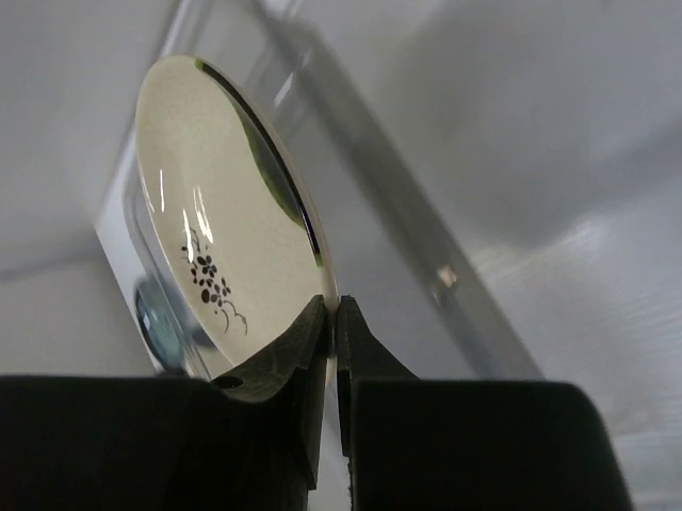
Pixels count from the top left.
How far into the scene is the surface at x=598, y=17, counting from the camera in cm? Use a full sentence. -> The z-distance from the camera to the surface at x=598, y=17 is 21.1 centimetres.
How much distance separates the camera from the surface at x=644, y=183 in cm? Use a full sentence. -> The surface at x=644, y=183 appears at a camera distance of 21.5 centimetres.
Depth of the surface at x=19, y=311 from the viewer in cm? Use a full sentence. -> The estimated depth of the surface at x=19, y=311 from the camera is 74.7 centimetres.
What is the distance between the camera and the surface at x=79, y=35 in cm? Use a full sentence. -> The range from the camera to the surface at x=79, y=35 is 42.0 centimetres.
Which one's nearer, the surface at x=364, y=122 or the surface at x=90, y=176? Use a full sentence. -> For the surface at x=364, y=122 versus the surface at x=90, y=176, closer to the camera is the surface at x=364, y=122.
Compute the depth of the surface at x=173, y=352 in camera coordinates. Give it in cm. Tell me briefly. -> The scene depth at the surface at x=173, y=352 is 68.8 centimetres.
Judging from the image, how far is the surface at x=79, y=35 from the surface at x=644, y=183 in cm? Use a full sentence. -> The actual distance between the surface at x=79, y=35 and the surface at x=644, y=183 is close to 50.9 centimetres.
